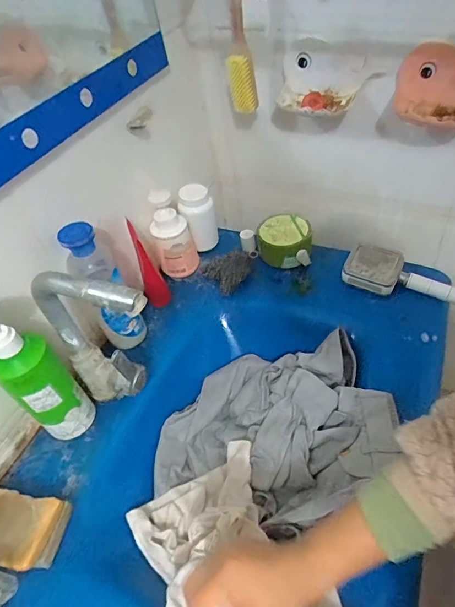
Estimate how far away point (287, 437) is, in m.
0.574
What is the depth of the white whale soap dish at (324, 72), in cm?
65.6
